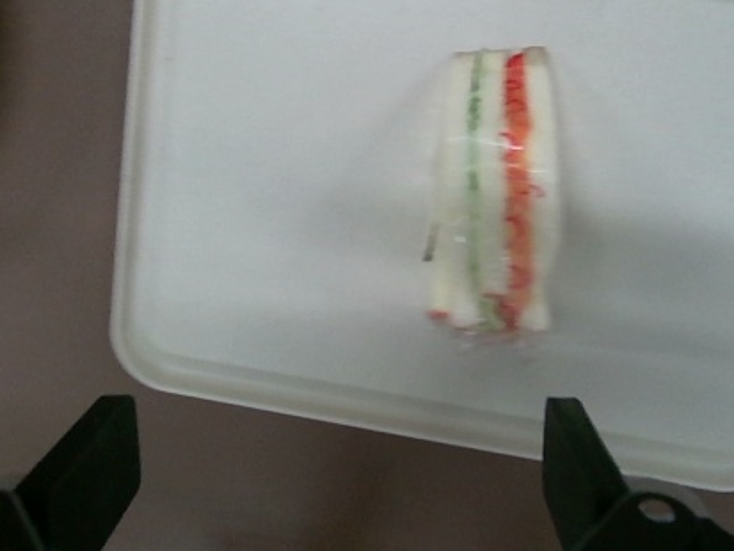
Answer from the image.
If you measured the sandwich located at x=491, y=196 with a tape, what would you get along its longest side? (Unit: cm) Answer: Probably 14.6 cm.
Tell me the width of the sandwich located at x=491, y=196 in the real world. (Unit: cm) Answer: 6.3 cm
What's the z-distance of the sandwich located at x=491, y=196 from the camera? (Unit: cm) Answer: Roughly 33.9 cm.
